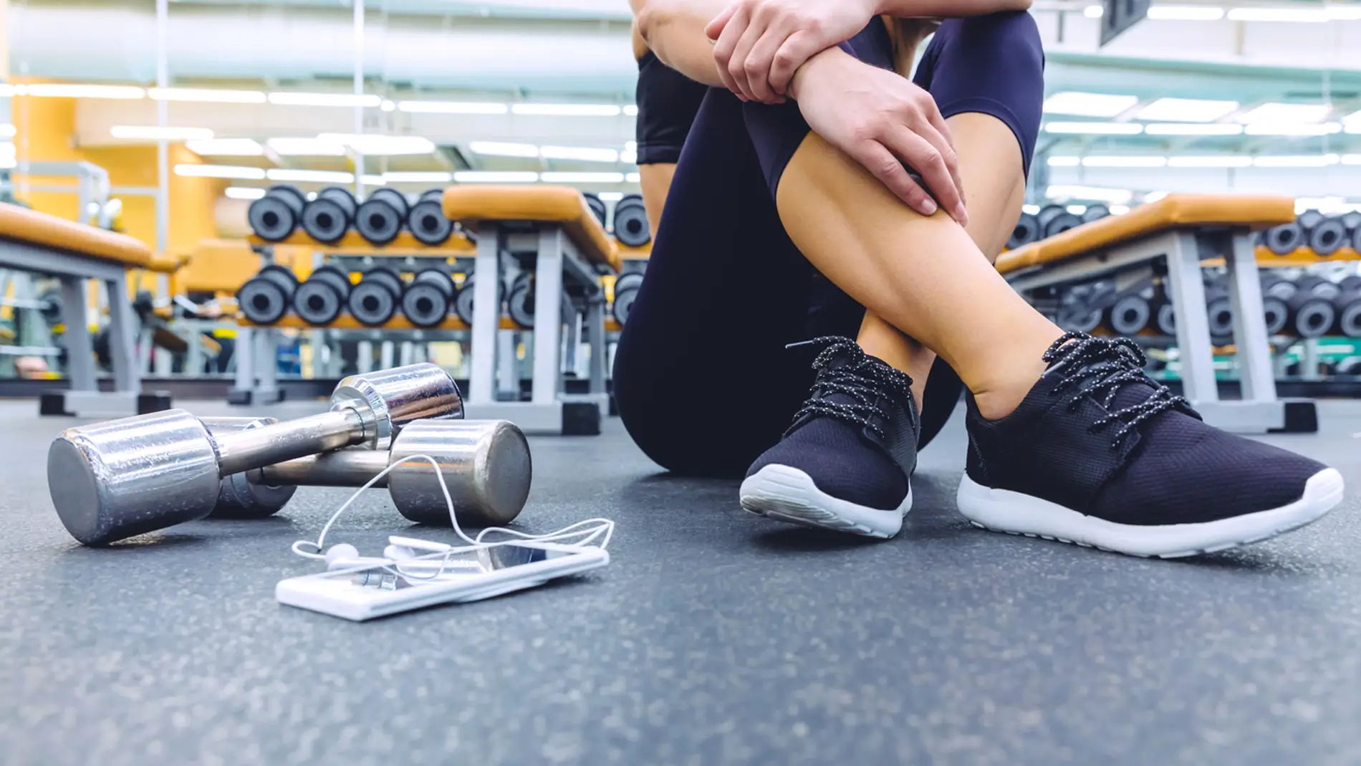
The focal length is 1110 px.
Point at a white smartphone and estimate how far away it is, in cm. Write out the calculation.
Position in the image: (440, 591)
Endpoints: (279, 602), (609, 555)
Apparent size = sqrt((609 - 279)^2 + (602 - 555)^2) = 333 px
Actual size: about 12.3 cm
Distance = focal length * actual size / apparent size = 1110 * 12.3 / 333 = 41.0 cm
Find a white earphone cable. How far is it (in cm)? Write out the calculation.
Position in the image: (473, 544)
Endpoints: (296, 542), (612, 534)
Apparent size = sqrt((612 - 296)^2 + (542 - 534)^2) = 316 px
Actual size: about 15.0 cm
Distance = focal length * actual size / apparent size = 1110 * 15.0 / 316 = 52.7 cm
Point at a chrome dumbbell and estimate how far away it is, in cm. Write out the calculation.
Position in the image: (195, 458)
Endpoints: (52, 499), (456, 385)
Apparent size = sqrt((456 - 52)^2 + (499 - 385)^2) = 420 px
Actual size: about 19.2 cm
Distance = focal length * actual size / apparent size = 1110 * 19.2 / 420 = 50.7 cm
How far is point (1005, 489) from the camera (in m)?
0.519
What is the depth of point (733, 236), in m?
0.658
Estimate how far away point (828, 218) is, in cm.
52.7
